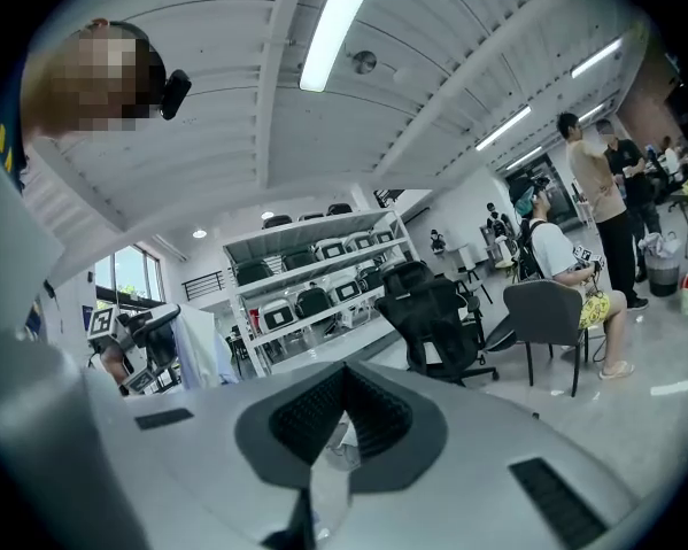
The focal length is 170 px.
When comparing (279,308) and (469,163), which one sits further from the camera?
(469,163)

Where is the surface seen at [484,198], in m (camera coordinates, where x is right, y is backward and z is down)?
(3.765, -3.680, -2.097)

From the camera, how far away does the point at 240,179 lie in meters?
1.912

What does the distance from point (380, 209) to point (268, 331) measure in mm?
1807

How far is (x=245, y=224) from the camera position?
6.412 m

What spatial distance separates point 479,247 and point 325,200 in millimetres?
4922

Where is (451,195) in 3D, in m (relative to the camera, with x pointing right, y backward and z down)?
(3.154, -4.338, -2.342)

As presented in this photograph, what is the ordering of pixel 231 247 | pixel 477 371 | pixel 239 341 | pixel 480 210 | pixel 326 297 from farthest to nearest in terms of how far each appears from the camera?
1. pixel 239 341
2. pixel 480 210
3. pixel 326 297
4. pixel 231 247
5. pixel 477 371

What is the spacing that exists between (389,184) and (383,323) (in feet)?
8.522

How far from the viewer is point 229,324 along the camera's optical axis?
261.12 inches

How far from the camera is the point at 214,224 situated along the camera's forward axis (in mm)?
5746

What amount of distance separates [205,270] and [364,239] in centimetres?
748.2

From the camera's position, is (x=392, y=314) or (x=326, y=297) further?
(x=326, y=297)

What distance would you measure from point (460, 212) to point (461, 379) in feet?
15.858

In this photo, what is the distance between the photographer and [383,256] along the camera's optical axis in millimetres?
2609

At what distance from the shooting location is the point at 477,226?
13.271 feet

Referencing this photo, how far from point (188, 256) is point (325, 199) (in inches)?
247.22

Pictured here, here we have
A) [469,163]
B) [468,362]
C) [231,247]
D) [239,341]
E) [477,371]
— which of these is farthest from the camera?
[239,341]

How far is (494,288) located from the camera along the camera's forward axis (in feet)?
9.343

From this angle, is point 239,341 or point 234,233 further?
point 234,233

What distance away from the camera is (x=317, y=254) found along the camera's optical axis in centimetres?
172.5

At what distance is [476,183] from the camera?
3.729 meters

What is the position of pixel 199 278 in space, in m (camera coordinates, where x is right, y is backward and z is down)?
(-6.042, -6.067, 0.129)
